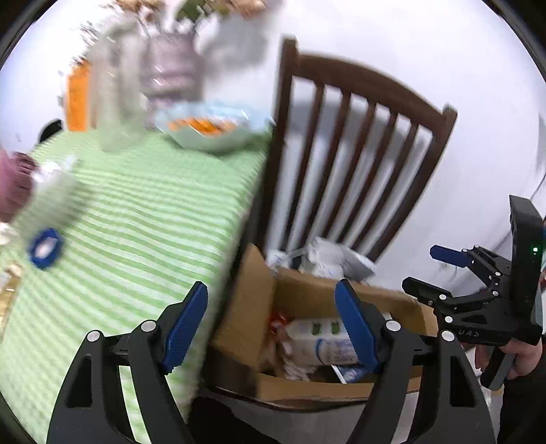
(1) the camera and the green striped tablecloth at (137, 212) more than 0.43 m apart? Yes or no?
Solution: No
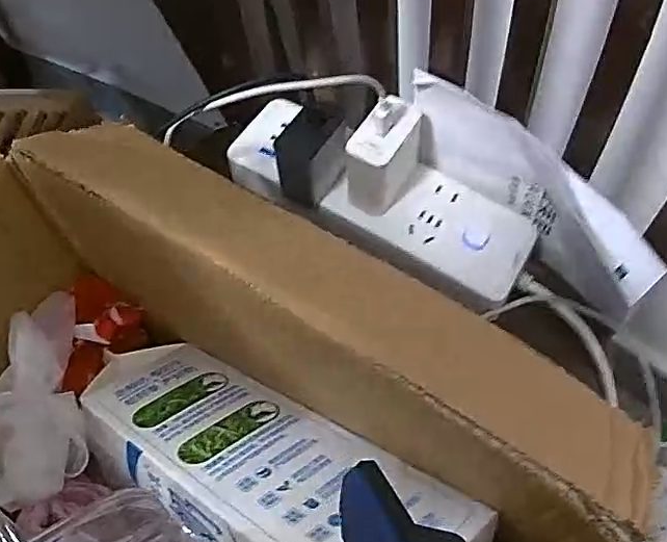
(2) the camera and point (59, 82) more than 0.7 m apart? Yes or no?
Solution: Yes
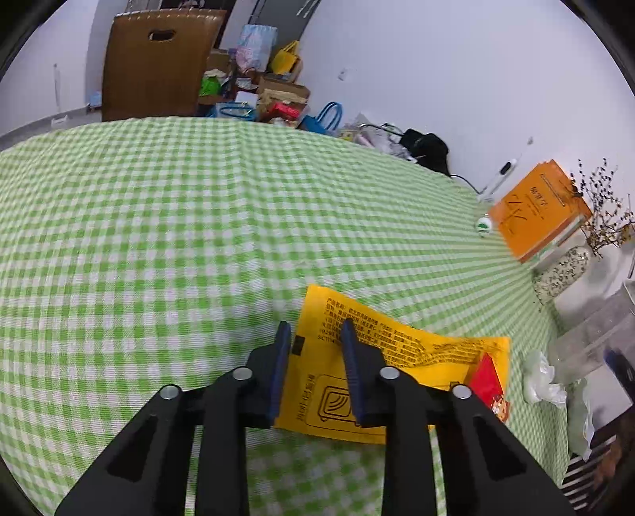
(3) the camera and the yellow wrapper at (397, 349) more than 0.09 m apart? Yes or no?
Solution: Yes
